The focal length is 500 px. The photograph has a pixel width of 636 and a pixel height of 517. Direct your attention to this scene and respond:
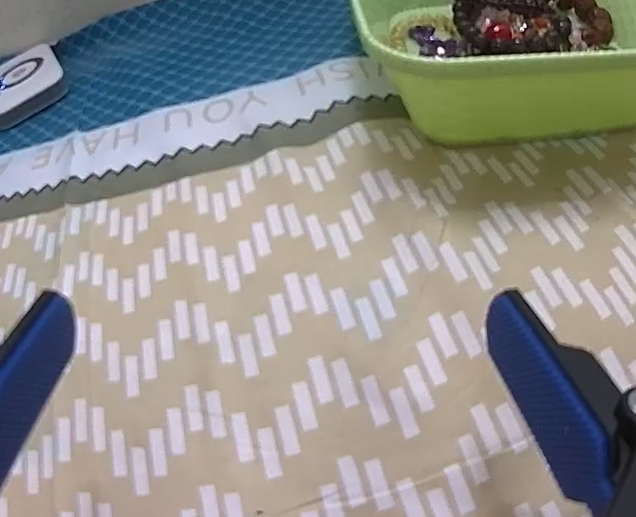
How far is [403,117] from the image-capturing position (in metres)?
0.223

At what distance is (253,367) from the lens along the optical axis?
0.160 meters

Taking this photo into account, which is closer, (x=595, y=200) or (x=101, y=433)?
(x=101, y=433)

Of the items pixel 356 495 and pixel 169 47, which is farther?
pixel 169 47

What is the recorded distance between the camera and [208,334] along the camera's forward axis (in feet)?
0.555

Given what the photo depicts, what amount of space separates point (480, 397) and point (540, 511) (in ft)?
0.135

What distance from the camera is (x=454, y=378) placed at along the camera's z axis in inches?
5.85

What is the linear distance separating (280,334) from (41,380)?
0.089 metres

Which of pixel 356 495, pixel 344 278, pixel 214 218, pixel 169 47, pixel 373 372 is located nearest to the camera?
pixel 356 495

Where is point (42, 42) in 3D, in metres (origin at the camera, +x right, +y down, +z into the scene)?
(-0.220, -0.164, 0.330)

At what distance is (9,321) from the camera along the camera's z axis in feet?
0.587

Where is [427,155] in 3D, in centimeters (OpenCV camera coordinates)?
(4.7, -4.2, 20.6)

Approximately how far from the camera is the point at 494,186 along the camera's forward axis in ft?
0.627

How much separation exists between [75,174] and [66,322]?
158 millimetres

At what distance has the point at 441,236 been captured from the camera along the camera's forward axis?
0.180 meters

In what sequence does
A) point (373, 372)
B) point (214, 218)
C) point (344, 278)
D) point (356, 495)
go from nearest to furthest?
point (356, 495)
point (373, 372)
point (344, 278)
point (214, 218)

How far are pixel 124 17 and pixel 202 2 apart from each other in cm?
6.3

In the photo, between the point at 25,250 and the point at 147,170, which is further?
the point at 147,170

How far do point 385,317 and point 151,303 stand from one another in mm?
84

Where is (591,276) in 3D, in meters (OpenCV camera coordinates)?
(0.097, 0.010, 0.160)

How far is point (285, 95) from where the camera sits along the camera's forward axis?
24.6 centimetres

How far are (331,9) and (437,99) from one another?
0.177m

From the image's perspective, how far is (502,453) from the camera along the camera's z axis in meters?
0.132
